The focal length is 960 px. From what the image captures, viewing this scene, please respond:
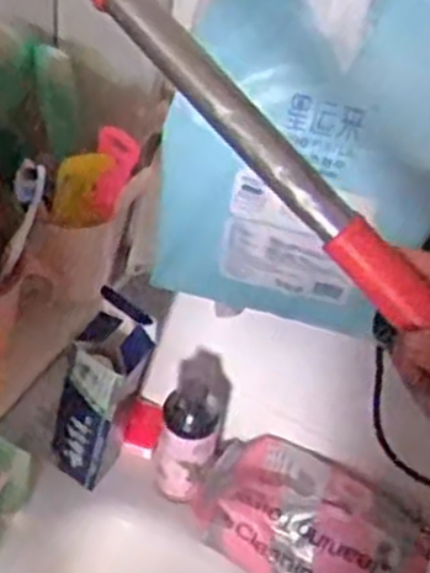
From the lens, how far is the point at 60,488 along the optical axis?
97.4cm

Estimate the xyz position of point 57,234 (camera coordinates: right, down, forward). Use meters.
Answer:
(-0.118, -0.039, 0.712)

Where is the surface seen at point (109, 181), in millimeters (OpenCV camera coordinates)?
(-75, -74, 677)

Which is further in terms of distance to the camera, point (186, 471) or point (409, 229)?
point (186, 471)

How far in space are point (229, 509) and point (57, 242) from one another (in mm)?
320

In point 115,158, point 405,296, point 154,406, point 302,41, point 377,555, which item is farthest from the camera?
point 154,406

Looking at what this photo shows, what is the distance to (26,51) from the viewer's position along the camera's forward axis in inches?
28.20

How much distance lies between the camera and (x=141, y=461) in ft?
3.256

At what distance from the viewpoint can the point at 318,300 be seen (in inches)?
25.67

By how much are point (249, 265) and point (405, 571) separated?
381 millimetres

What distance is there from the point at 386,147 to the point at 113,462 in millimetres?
517

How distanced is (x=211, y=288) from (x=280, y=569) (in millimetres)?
337

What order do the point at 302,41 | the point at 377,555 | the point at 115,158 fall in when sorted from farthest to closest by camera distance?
1. the point at 377,555
2. the point at 115,158
3. the point at 302,41

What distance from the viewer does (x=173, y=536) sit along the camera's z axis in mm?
979

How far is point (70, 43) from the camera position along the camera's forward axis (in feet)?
2.395

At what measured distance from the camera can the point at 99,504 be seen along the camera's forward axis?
38.46 inches

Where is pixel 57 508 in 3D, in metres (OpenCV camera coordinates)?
(-0.162, 0.229, 0.973)

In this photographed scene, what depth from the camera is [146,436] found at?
1045 mm

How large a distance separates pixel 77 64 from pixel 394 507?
0.487 meters

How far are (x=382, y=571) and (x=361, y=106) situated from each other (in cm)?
47.0

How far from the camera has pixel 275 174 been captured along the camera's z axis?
1.543ft

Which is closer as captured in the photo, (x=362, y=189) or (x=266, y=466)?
(x=362, y=189)

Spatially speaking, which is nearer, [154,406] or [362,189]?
[362,189]
